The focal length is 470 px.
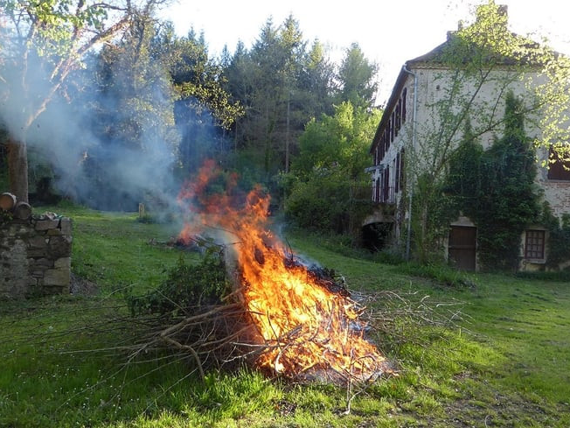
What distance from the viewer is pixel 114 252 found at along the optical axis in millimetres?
13281

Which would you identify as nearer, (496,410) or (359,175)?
(496,410)

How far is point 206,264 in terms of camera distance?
5.88 m

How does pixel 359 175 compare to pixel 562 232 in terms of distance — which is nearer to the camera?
pixel 562 232

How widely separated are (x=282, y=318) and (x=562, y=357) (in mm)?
3936

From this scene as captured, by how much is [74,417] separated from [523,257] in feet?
64.1

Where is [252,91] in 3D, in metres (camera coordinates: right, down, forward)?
(-3.05, -11.37, 43.72)

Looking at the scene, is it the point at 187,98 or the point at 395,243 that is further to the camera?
the point at 187,98

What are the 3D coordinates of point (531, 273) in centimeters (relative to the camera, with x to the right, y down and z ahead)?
(992, 240, 1925)

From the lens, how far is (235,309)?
5348mm

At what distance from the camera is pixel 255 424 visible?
393 cm

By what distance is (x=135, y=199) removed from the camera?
20525 millimetres

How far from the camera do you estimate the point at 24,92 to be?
11185 mm

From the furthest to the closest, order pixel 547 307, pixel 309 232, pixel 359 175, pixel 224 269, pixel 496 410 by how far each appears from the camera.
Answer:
pixel 359 175
pixel 309 232
pixel 547 307
pixel 224 269
pixel 496 410

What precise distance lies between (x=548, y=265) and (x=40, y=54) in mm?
19455

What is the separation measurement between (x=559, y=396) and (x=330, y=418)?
2.59 m

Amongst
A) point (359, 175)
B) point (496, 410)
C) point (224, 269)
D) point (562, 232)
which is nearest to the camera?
point (496, 410)

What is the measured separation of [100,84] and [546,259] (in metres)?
20.2

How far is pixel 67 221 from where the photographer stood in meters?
8.81

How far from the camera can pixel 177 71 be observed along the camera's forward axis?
94.3 feet

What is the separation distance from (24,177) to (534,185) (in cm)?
1853

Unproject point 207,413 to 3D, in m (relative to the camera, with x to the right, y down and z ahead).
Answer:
(-0.67, 1.72, 4.04)

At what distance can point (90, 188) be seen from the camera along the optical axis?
26.1 m
